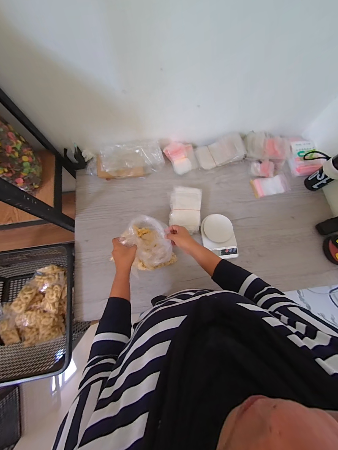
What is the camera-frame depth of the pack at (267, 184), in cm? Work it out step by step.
Opposite edges: (252, 189), (287, 182)
Actual size across the view ≈ 15.6 cm
Size in the image = √((287 − 252)² + (189 − 182)²) = 36 px
Focal length ≈ 170 px
Distance = focal length × actual size / size in the image = 170 × 15.6 / 36 = 73.7 cm
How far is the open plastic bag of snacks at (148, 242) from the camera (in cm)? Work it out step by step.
Opposite edges: (137, 216), (157, 268)
Actual size across the view ≈ 20.6 cm
Size in the image = √((157 − 137)² + (268 − 216)²) = 56 px
Distance = focal length × actual size / size in the image = 170 × 20.6 / 56 = 62.5 cm
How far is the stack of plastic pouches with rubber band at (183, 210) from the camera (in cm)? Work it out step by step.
Opposite edges: (191, 187), (191, 234)
Actual size across the view ≈ 19.3 cm
Size in the image = 234 − 187 = 47 px
Distance = focal length × actual size / size in the image = 170 × 19.3 / 47 = 69.8 cm
